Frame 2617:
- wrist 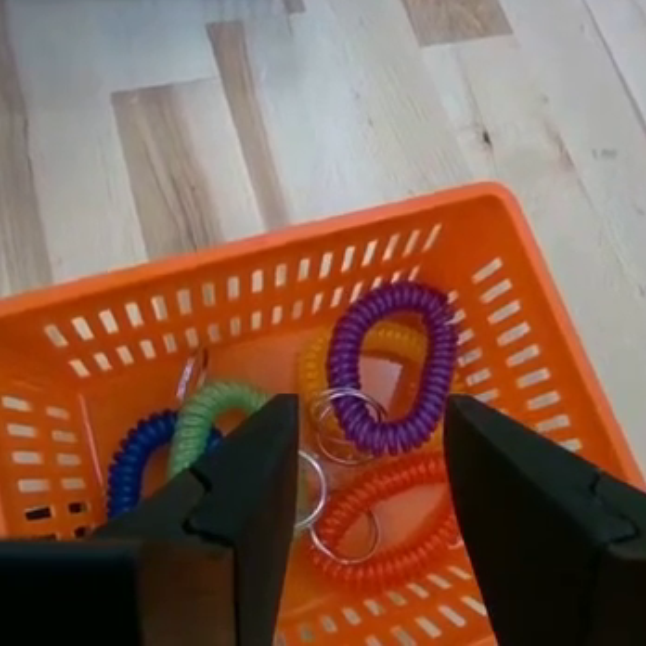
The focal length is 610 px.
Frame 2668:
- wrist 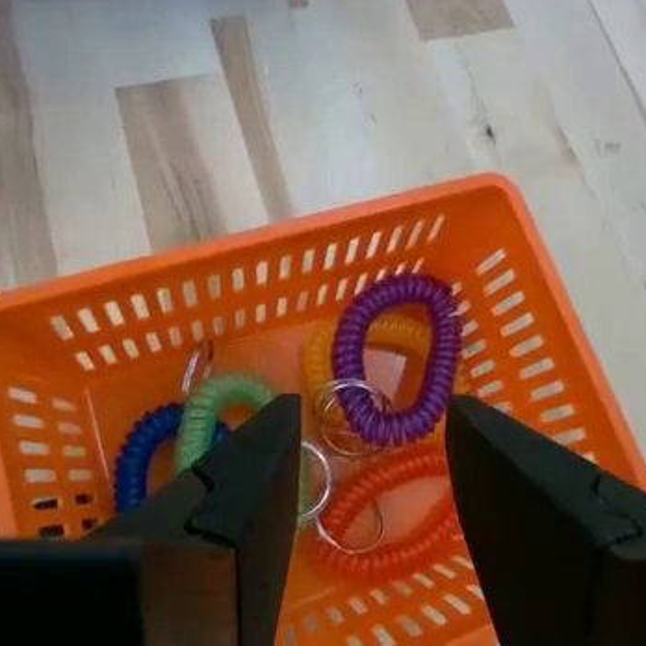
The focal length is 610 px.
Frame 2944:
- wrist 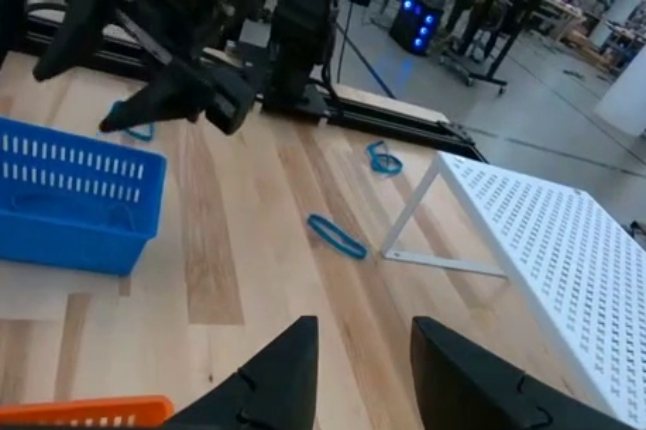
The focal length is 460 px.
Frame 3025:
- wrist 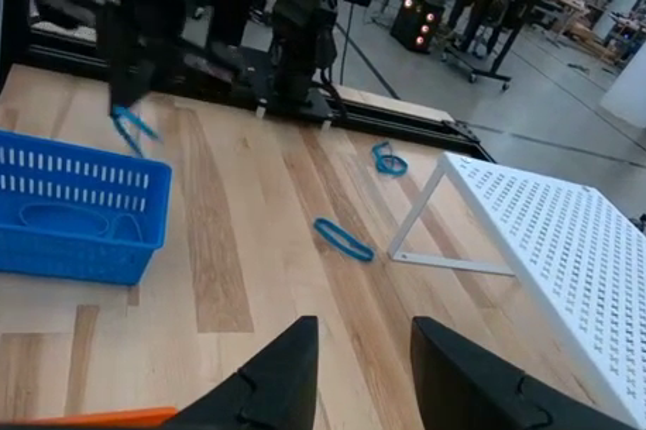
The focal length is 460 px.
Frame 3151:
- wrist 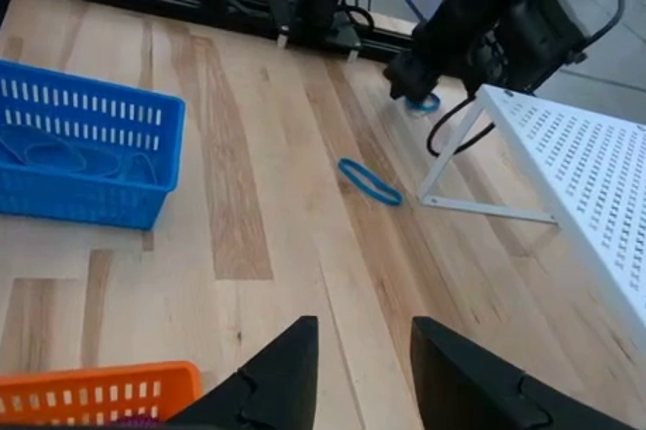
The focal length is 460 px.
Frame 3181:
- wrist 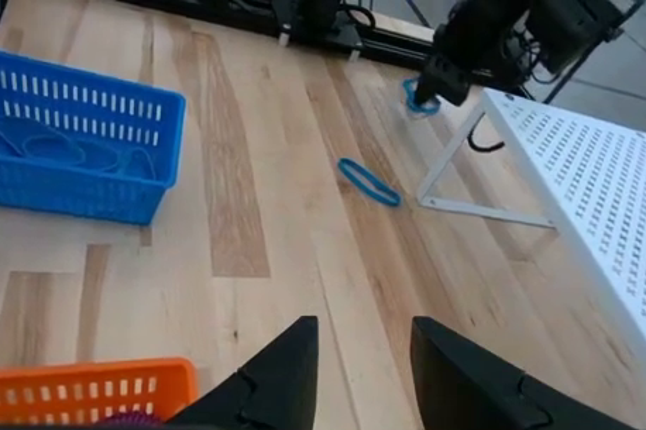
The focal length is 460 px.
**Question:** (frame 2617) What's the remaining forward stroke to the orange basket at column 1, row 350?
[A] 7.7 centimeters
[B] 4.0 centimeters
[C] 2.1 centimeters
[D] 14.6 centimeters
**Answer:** [B] 4.0 centimeters

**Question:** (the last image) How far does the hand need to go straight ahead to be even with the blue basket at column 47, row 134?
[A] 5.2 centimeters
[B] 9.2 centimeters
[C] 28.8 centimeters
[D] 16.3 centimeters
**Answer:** [C] 28.8 centimeters

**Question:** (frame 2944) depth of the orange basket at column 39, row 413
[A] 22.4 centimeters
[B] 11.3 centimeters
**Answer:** [A] 22.4 centimeters

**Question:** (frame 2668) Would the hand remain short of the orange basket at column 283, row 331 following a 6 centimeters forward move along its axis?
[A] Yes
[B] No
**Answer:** [A] Yes

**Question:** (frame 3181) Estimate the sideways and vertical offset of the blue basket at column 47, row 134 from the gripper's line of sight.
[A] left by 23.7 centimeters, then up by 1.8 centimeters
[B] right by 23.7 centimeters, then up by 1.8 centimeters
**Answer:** [A] left by 23.7 centimeters, then up by 1.8 centimeters

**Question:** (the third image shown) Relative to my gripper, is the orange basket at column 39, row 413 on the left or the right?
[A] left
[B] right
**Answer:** [A] left

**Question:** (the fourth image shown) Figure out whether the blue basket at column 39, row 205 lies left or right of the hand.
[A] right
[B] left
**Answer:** [B] left

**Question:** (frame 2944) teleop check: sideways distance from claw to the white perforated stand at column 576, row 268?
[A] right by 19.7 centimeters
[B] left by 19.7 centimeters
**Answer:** [A] right by 19.7 centimeters

